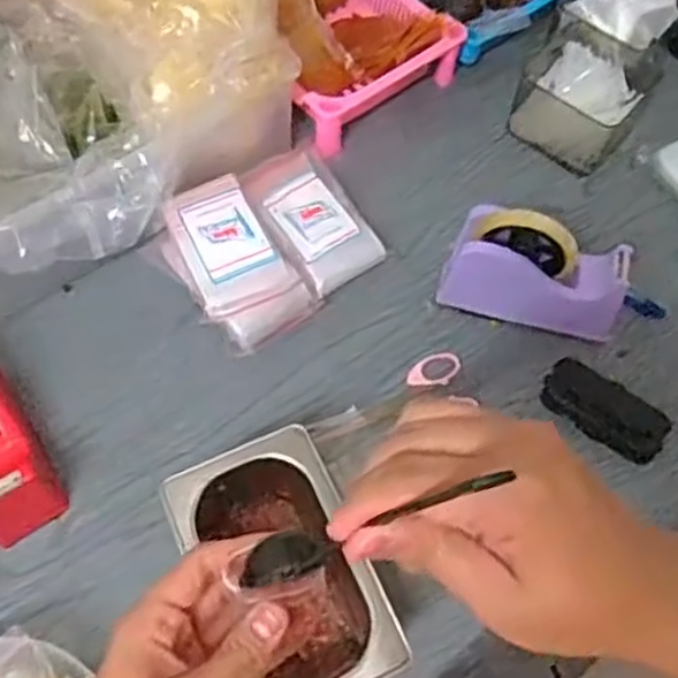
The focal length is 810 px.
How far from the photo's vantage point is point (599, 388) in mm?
719

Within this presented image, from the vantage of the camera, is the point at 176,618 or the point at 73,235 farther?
the point at 73,235

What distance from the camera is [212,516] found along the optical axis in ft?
1.942

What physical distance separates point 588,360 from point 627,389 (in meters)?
0.042

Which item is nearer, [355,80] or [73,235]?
[73,235]

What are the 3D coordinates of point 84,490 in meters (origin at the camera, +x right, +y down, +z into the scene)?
(-0.206, 0.123, 0.669)

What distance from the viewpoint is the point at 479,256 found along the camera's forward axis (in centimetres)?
70.7

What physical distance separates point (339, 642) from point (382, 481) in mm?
325

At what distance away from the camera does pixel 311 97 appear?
77.7 cm

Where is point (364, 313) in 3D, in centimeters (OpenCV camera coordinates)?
(2.3, -2.4, 73.8)

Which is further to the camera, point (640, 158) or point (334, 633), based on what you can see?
point (640, 158)

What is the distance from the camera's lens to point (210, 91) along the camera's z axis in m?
0.673

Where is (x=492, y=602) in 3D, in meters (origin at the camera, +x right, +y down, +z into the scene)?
(0.059, 0.101, 0.319)

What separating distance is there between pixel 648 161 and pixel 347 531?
0.655 metres

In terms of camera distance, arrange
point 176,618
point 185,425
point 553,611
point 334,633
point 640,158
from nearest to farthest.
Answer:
point 553,611
point 176,618
point 334,633
point 185,425
point 640,158

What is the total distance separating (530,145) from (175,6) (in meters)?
0.384

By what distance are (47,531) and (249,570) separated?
1.012 ft

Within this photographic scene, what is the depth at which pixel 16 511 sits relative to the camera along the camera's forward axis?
612mm

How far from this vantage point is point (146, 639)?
396mm

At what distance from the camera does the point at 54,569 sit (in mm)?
644

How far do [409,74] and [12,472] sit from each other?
0.544 metres

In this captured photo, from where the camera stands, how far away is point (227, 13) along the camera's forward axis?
2.292 feet

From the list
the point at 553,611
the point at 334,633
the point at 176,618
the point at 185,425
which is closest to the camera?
the point at 553,611
